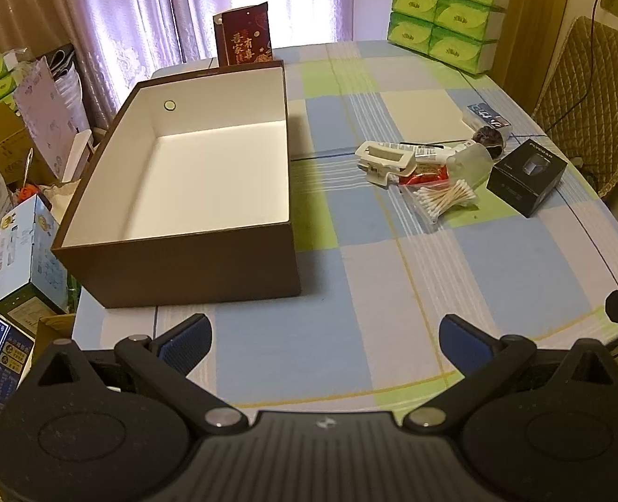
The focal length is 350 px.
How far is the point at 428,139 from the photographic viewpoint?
51.5 centimetres

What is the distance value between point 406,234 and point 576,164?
80.0 centimetres

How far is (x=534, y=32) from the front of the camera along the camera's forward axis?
73.7cm

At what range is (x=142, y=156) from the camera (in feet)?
1.57

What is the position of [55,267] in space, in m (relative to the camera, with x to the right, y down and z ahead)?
(-0.528, 0.041, 0.586)

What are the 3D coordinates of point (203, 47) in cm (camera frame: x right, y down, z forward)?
(-47.6, -88.2, 129.4)

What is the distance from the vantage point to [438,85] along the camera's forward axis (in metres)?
0.61

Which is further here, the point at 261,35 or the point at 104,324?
the point at 261,35

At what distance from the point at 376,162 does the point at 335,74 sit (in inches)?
12.53

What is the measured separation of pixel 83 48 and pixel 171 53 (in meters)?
0.41

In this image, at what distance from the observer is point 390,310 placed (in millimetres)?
353

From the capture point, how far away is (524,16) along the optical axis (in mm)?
694

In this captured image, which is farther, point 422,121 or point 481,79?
point 481,79

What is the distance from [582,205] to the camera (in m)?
0.41

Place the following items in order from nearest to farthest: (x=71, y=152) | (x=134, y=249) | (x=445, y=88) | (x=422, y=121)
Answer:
(x=134, y=249), (x=422, y=121), (x=445, y=88), (x=71, y=152)

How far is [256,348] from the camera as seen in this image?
33.5 cm

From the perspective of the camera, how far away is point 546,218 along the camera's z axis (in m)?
0.41

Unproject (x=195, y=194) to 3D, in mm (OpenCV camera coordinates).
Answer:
(-155, -75, 457)

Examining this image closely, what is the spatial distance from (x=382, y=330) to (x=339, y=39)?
1499mm

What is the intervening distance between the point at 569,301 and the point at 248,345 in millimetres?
369

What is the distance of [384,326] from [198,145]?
394 mm

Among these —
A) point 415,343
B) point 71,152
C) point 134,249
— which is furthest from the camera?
point 71,152
